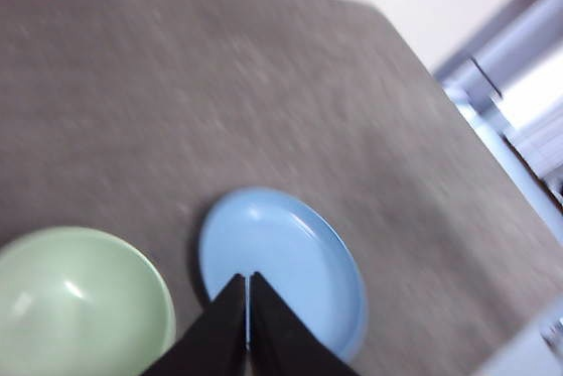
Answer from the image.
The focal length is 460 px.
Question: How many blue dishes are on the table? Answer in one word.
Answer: One

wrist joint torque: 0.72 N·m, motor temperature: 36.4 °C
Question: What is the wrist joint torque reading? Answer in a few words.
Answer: 0.72 N·m

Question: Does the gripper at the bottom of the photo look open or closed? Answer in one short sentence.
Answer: The gripper looks closed.

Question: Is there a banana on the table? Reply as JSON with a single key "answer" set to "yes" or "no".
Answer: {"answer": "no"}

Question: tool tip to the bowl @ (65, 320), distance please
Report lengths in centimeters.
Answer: Approx. 28.8 cm

